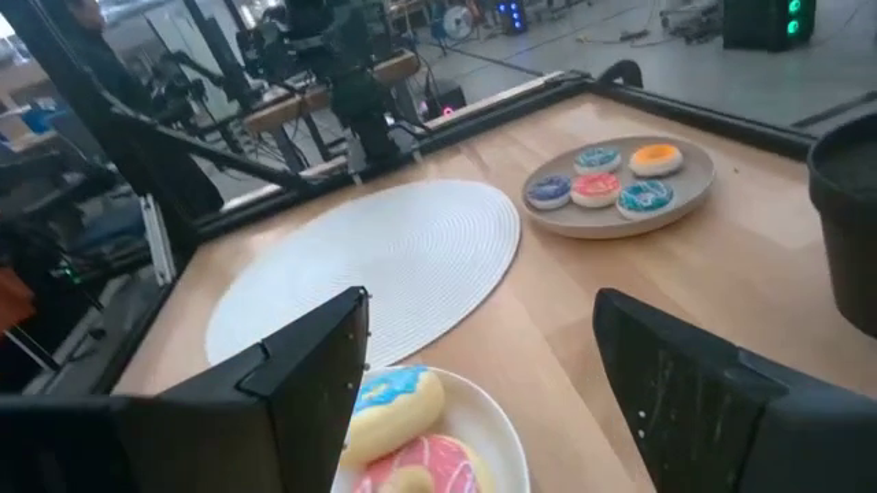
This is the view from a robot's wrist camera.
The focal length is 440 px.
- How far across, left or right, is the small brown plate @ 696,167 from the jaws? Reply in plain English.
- With respect to the gripper tips, the lateral displacement of the small brown plate @ 696,167 is 9.6 inches right.
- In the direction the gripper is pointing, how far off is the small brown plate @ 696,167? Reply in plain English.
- For the fingertips to be even with the small brown plate @ 696,167, the arm must advance 13.3 inches.
